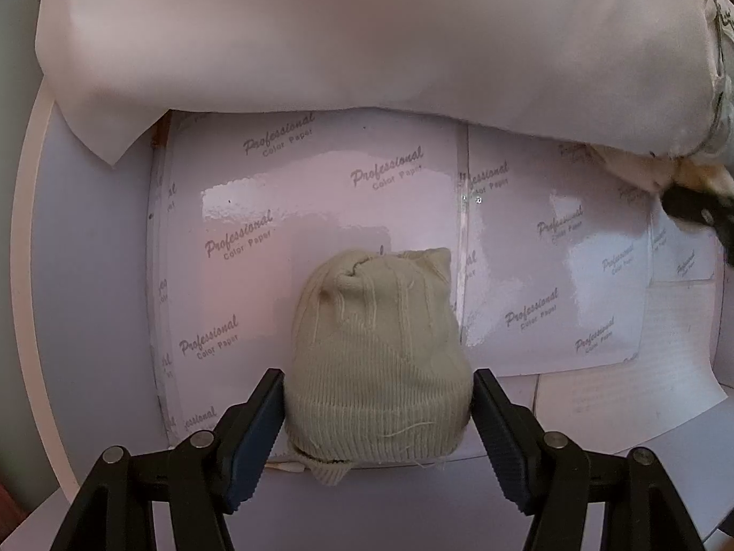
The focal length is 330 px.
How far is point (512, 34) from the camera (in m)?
0.075
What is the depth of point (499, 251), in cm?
14.0
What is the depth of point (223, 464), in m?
0.063
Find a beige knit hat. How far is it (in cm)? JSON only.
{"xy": [379, 349], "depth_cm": 10.0}
